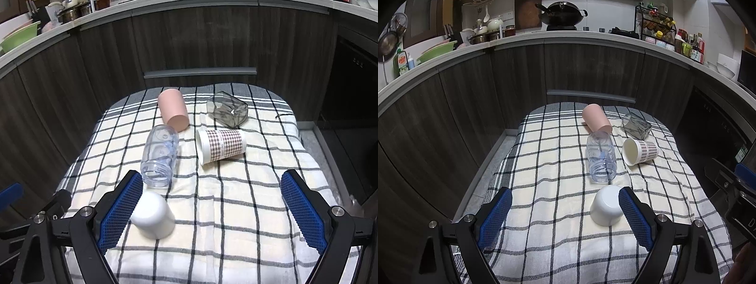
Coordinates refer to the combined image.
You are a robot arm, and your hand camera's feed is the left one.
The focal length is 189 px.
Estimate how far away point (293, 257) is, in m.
0.213
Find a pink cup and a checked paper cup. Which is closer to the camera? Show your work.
Pink cup: at (173, 110), depth ≈ 45.5 cm
Checked paper cup: at (221, 146), depth ≈ 35.9 cm
Depths: 35.9 < 45.5
Closer to the camera: checked paper cup
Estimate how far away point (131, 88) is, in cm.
100.1
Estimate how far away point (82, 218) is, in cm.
6.2
